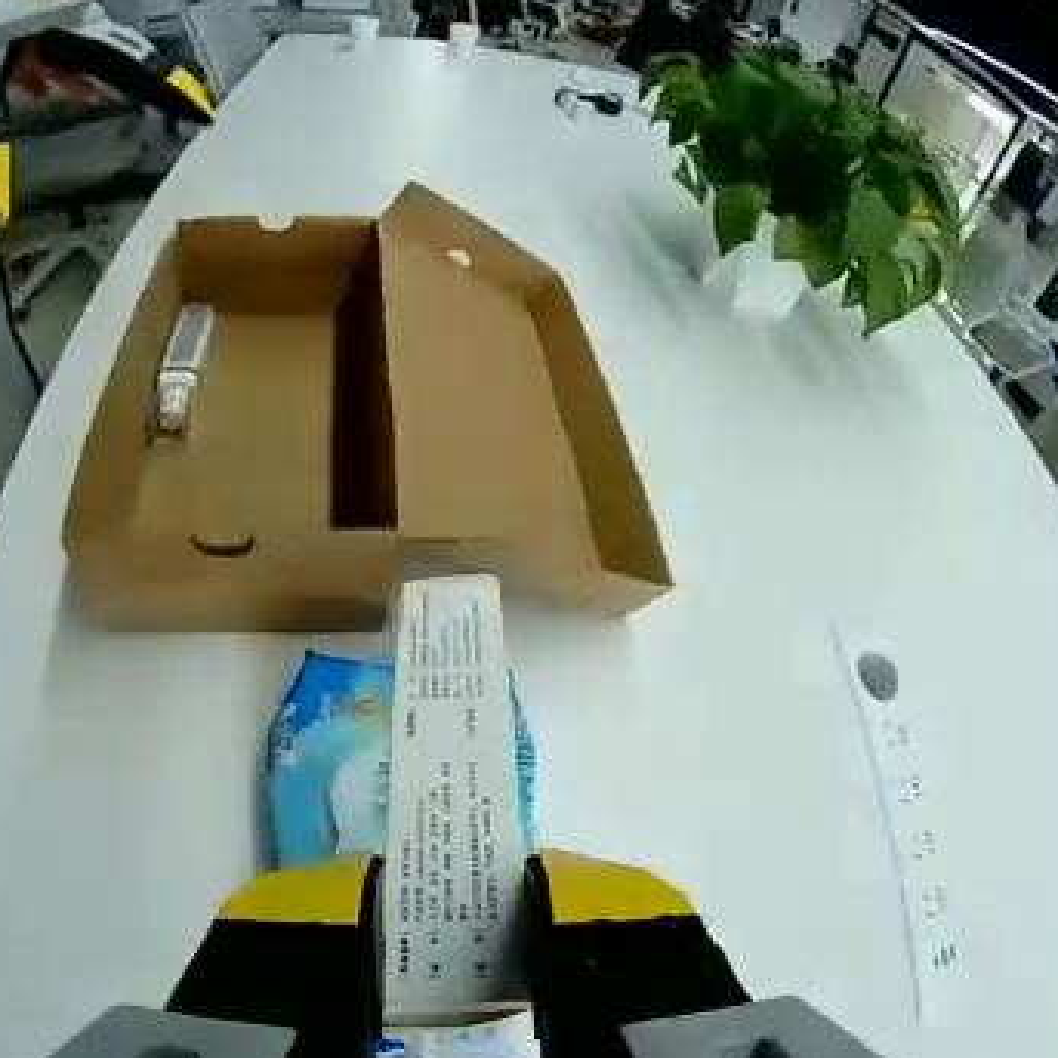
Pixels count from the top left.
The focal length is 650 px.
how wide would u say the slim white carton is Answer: Somewhere near 28 mm.
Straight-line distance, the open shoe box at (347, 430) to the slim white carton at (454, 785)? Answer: Close to 332 mm.
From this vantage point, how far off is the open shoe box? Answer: The open shoe box sits about 420 mm away.
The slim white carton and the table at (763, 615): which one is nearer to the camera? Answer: Should be the slim white carton.
